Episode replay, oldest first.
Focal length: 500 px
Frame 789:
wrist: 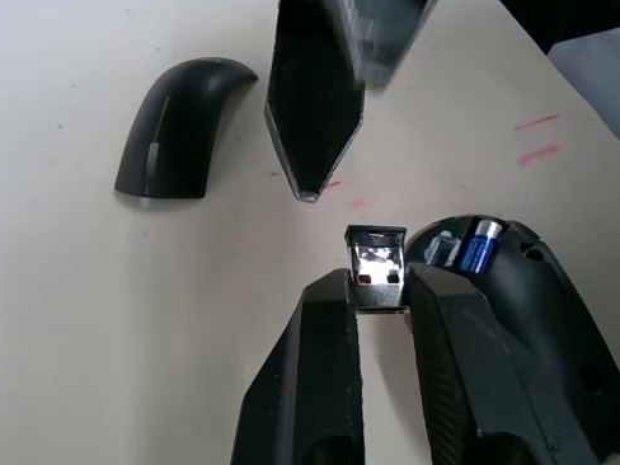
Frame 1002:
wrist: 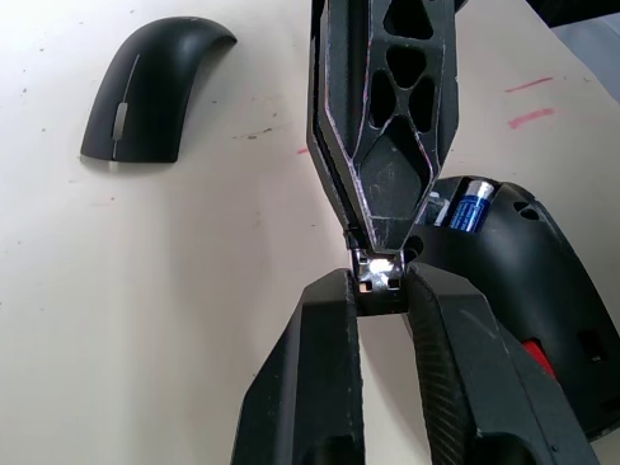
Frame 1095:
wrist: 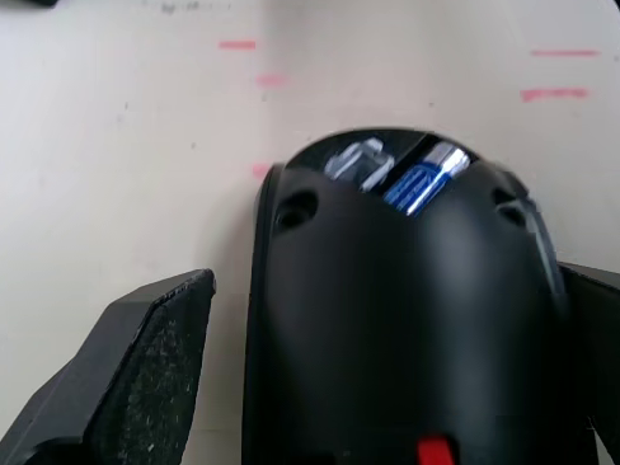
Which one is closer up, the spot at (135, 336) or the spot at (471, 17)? spot at (135, 336)
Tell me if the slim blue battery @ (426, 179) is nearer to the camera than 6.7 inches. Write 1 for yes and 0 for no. 1
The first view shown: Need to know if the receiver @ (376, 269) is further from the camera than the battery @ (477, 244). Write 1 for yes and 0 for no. 0
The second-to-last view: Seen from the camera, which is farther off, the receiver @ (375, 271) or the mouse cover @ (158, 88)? mouse cover
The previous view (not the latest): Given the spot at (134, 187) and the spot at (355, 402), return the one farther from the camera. spot at (134, 187)
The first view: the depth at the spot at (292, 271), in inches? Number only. 8.9
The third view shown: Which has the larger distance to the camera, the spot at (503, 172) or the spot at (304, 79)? spot at (304, 79)
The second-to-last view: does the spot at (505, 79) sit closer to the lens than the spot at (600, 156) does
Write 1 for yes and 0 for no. 0
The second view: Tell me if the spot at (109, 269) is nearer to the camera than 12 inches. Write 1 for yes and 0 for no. 1
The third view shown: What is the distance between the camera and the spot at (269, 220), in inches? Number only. 4.2
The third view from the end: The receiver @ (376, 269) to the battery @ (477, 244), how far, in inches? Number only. 3.6
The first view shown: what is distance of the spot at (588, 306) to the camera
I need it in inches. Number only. 7.2
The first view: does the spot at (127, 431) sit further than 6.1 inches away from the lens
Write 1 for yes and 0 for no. 1
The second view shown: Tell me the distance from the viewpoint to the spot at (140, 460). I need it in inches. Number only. 6.7
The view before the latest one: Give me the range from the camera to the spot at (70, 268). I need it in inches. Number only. 9.0
